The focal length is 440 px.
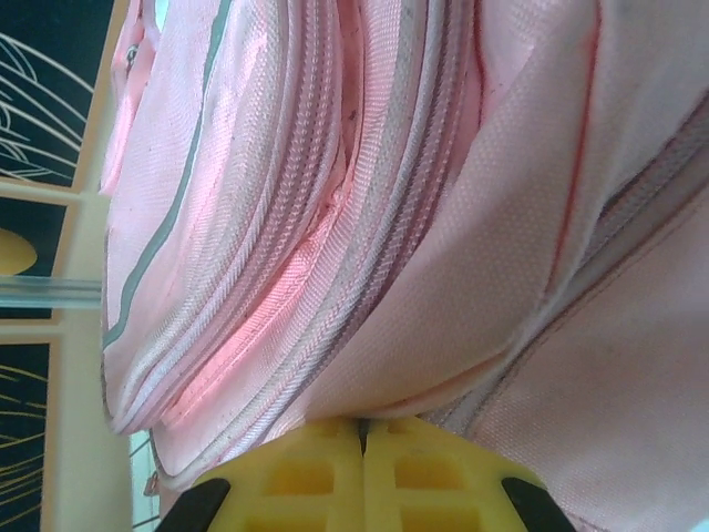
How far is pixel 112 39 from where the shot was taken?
44.0 cm

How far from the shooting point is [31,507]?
63.1 centimetres

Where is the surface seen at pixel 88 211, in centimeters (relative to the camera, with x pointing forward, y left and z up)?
(64.7, 39.7, 8.9)

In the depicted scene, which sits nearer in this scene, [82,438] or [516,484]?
[516,484]

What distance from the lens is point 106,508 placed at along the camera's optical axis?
671 mm

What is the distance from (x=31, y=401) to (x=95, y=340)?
13.5 cm

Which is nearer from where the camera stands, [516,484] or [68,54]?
[516,484]

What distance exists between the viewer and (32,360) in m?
0.723

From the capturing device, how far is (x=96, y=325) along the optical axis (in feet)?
2.641

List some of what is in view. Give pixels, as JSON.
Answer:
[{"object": "student bag", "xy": [443, 300]}]

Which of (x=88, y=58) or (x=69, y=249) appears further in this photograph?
(x=69, y=249)

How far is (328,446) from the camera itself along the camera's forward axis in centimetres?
7.3

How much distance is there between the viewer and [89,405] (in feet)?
2.400

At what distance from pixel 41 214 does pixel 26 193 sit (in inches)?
1.92

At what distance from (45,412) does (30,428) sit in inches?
1.12

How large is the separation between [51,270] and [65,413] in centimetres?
24.4

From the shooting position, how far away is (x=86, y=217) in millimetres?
659

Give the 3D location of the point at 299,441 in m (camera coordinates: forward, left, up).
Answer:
(0.074, 0.009, -0.029)
